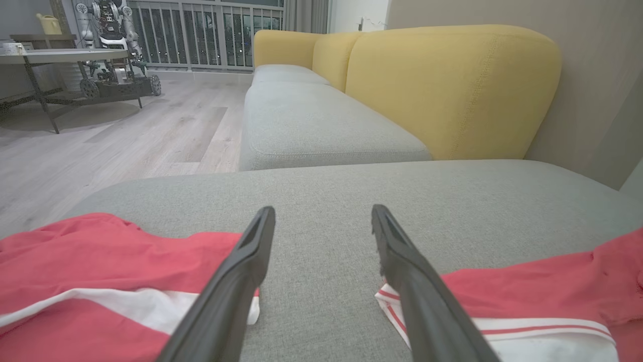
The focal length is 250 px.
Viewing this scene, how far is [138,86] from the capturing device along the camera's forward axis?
7.657 feet

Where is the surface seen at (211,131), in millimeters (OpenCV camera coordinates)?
(-757, -289, 1717)

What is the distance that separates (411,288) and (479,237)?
11.85 inches

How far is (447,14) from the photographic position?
114.0 cm

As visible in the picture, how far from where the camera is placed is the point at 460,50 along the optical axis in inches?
27.12

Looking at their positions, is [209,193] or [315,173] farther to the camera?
[315,173]

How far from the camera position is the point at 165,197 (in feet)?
1.193

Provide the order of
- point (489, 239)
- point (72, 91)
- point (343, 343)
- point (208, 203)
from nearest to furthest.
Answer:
1. point (343, 343)
2. point (489, 239)
3. point (208, 203)
4. point (72, 91)

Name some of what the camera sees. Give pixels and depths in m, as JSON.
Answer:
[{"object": "table", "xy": [50, 56], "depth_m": 1.319}]

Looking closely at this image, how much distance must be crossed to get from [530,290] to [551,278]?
3.9 centimetres

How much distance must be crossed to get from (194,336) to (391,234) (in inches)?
2.51

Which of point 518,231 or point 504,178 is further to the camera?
point 504,178

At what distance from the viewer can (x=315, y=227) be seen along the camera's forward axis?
308mm

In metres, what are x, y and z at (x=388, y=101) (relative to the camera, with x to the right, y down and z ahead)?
(0.292, -0.308, 1.052)

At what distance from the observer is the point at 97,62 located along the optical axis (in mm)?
2243

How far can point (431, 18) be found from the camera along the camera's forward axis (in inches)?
49.79

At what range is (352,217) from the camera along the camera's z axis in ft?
1.073

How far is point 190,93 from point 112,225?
294.7cm
